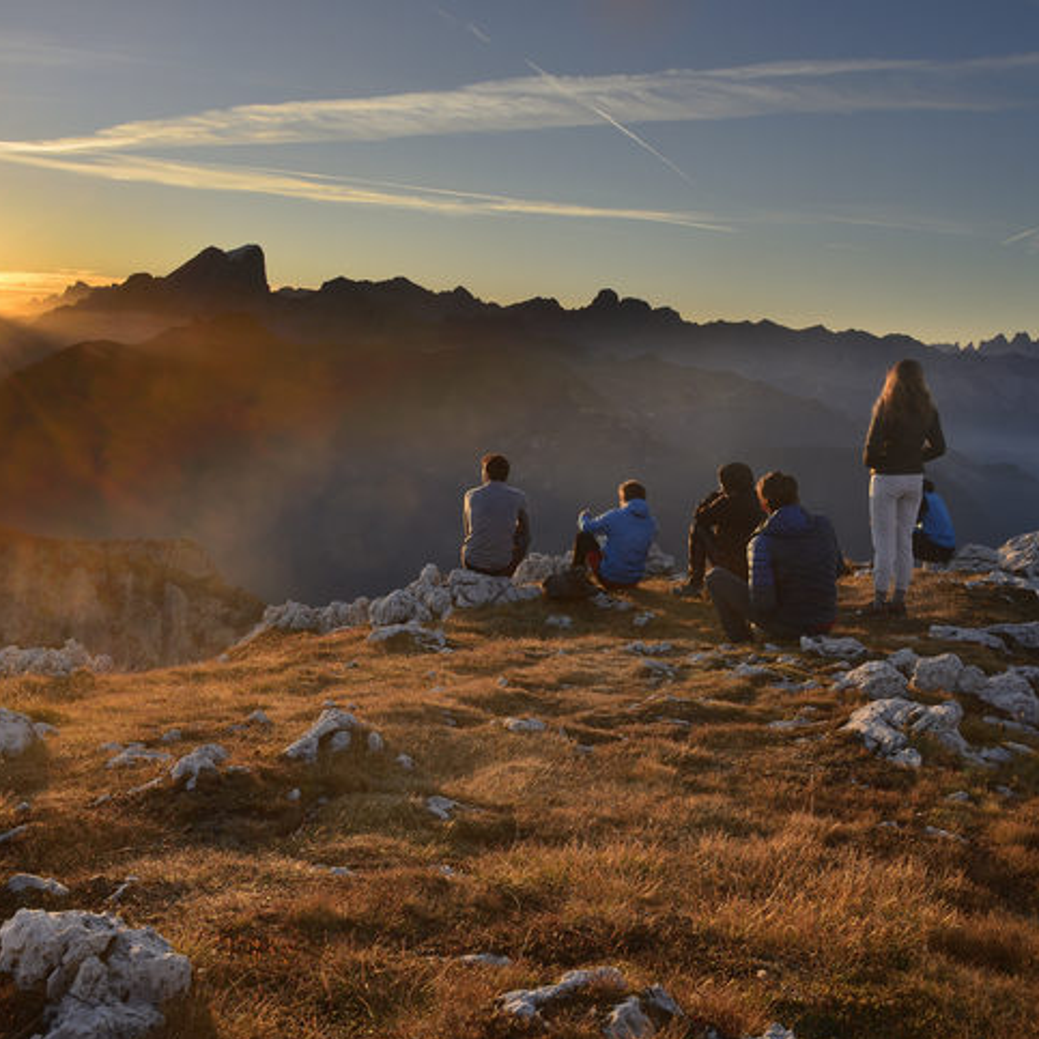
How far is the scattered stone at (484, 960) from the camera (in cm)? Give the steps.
Opposite edges: (459, 958), (510, 960)
True size ≈ 34.3 cm
Apparent size = √((510 - 459)² + (960 - 958)²) = 51 px
Focal length ≈ 770 px
Depth = focal length × true size / apparent size = 770 × 34.3 / 51 = 517.9 cm
